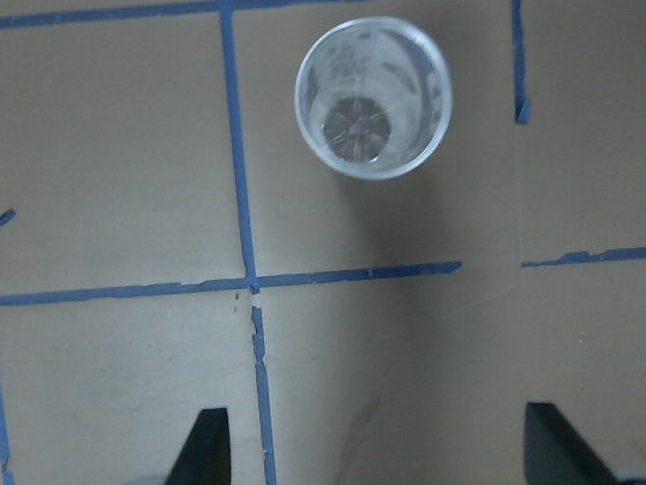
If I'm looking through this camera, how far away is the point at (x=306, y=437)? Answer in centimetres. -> 51.6 centimetres.
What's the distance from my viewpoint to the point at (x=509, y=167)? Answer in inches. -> 18.9 inches.
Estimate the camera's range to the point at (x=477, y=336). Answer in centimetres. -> 50.0 centimetres.
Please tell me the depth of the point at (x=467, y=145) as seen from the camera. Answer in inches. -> 18.8 inches.
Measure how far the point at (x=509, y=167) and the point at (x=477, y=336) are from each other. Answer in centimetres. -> 15.3 centimetres.
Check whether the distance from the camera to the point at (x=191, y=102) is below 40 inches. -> Yep.
